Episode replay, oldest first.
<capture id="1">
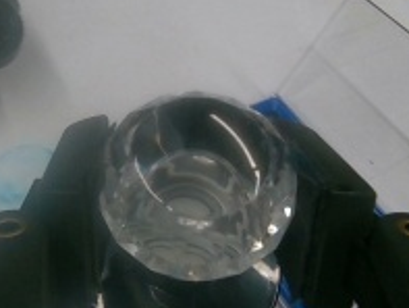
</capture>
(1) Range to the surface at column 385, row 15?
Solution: 10.6 inches
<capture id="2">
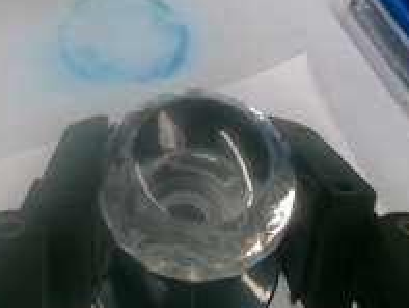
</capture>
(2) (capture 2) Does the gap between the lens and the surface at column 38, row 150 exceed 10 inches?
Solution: no
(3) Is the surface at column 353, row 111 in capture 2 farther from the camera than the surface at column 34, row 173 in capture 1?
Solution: no
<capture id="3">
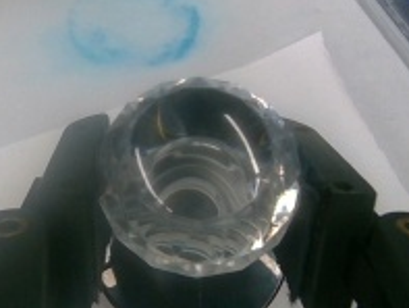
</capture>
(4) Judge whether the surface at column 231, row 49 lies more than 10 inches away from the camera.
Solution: no
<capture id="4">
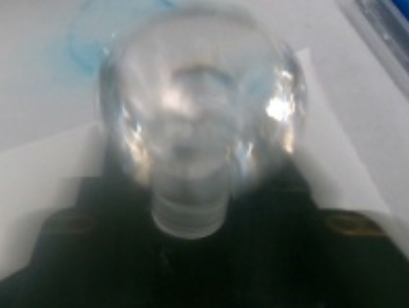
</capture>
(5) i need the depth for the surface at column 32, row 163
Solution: 5.8 inches
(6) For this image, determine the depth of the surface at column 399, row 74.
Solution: 6.8 inches
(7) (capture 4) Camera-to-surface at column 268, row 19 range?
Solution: 7.1 inches
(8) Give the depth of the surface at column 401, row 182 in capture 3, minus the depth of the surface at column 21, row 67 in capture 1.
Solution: -6.8 inches
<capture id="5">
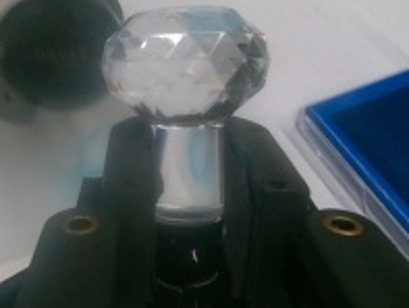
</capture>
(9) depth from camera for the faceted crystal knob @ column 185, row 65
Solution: 3.3 inches
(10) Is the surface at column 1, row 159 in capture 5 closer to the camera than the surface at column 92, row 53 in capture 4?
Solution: no
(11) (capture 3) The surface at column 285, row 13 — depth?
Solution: 6.7 inches
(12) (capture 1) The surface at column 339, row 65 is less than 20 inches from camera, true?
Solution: yes
